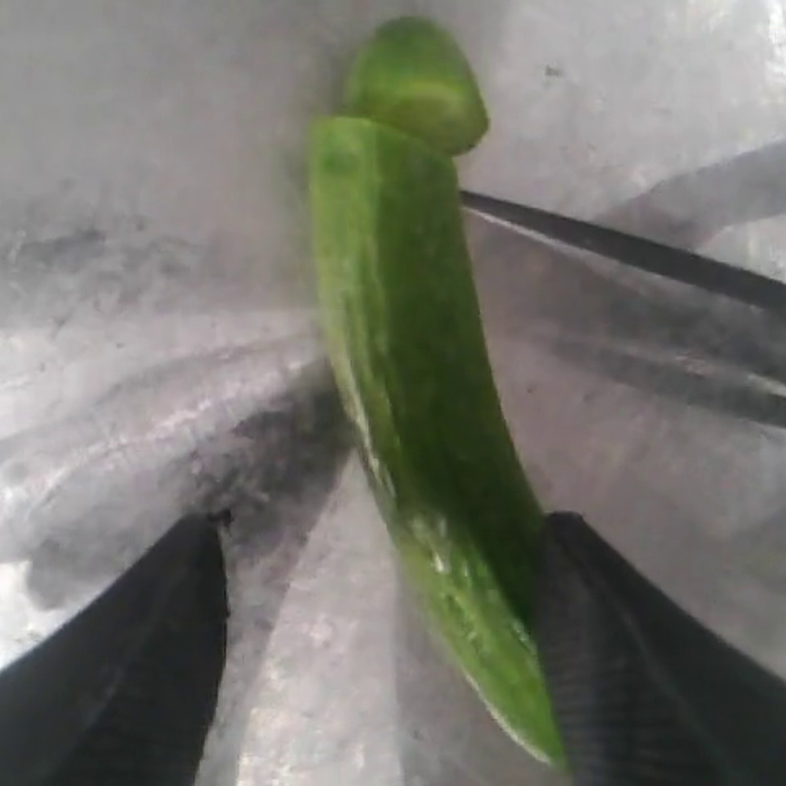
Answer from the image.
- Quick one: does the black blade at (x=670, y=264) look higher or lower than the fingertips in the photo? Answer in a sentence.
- The black blade at (x=670, y=264) is higher in the photo.
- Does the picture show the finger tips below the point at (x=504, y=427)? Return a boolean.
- True.
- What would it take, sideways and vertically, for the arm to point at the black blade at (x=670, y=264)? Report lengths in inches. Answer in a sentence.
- Before approaching the black blade at (x=670, y=264), the arm must first move 2.2 inches to the right and 1.3 inches up.
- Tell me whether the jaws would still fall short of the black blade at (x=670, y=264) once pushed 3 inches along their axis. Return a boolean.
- false
